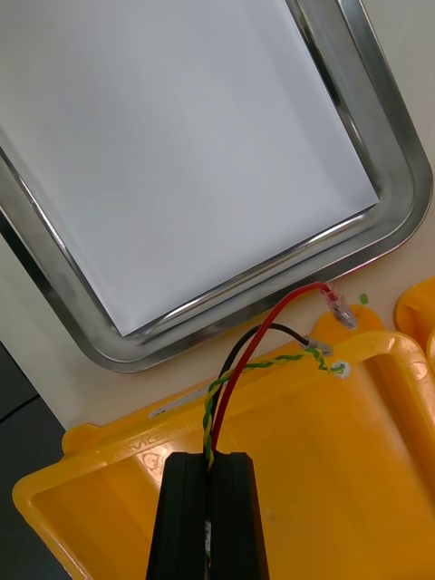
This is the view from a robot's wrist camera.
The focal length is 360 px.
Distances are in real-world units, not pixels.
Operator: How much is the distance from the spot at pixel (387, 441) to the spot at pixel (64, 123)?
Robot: 34.6cm
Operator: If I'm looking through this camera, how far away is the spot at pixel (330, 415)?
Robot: 28.9cm
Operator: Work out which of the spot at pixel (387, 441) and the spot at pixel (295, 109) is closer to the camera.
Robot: the spot at pixel (295, 109)
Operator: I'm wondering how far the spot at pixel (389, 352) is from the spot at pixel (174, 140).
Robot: 18.9cm
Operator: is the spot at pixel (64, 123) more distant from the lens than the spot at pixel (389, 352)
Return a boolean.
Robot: true
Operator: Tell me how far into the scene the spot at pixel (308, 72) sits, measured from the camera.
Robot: 22.2cm
